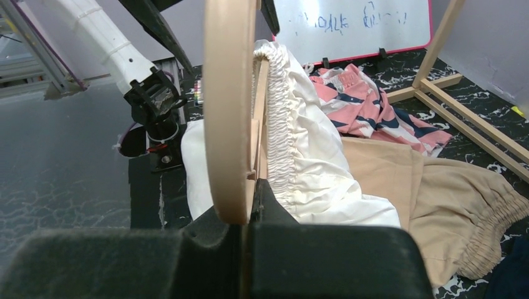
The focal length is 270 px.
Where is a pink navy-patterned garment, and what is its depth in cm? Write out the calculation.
Location: (360, 112)
Edge pixels: (315, 76), (425, 155)
Apparent size = √((425 − 315)² + (155 − 76)²) = 135 px
True size ≈ 27.5 cm
Depth = focal length × true size ÷ apparent size = 270 × 27.5 ÷ 135 = 55.0 cm
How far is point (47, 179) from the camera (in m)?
0.53
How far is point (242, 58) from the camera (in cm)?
5.2
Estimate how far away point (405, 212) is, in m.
0.41
